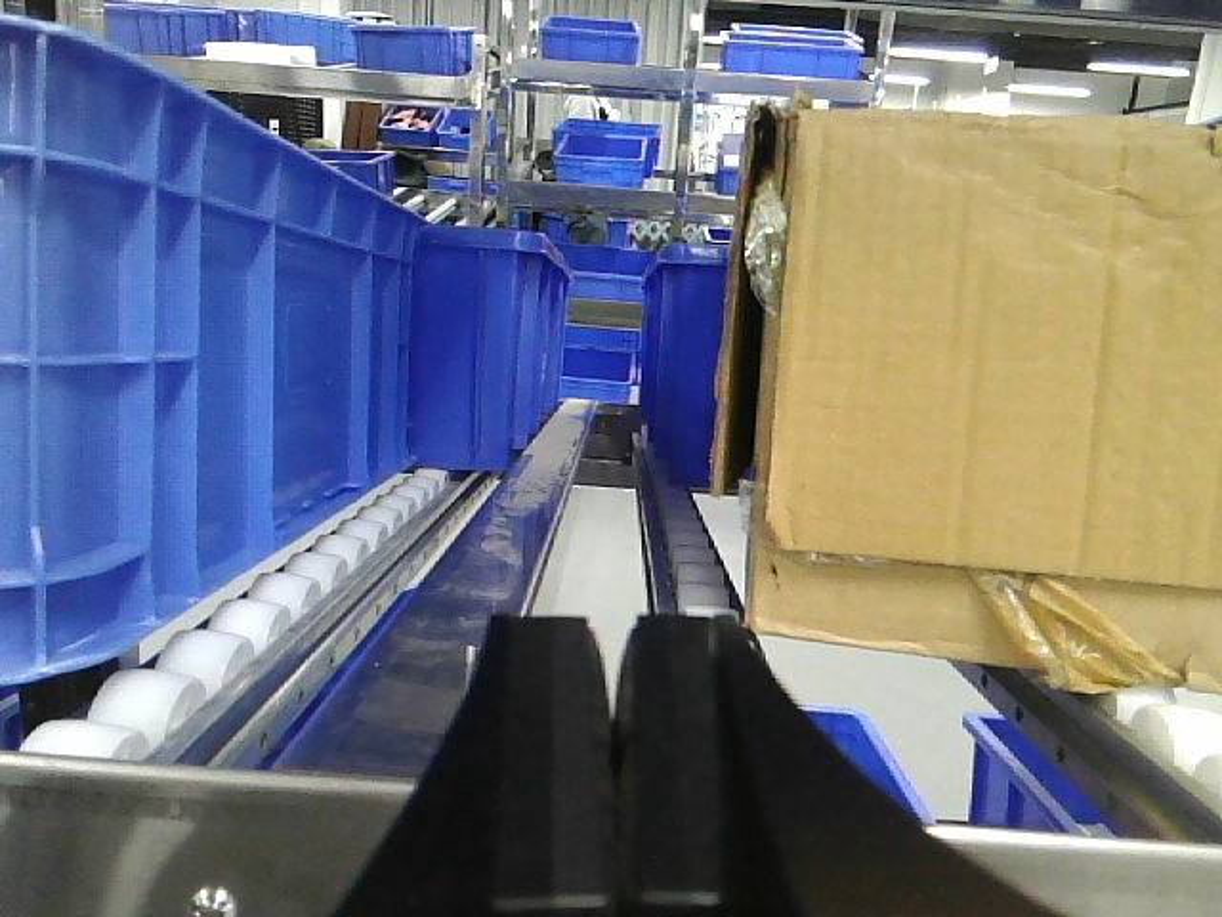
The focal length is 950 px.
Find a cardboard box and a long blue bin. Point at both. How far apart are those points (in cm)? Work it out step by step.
Cardboard box: at (986, 342), depth ≈ 30.9 cm
Long blue bin: at (191, 363), depth ≈ 29.4 cm
Difference in the image plane ≈ 25.1 cm
Depth difference = 30.9 - 29.4 = 1.5 cm
Distance = sqrt(difference in the image plane^2 + depth difference^2) = sqrt(25.1^2 + 1.5^2) = 25.1 cm
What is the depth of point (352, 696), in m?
0.27
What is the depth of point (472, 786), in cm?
7.8
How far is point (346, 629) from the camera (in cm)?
41.2
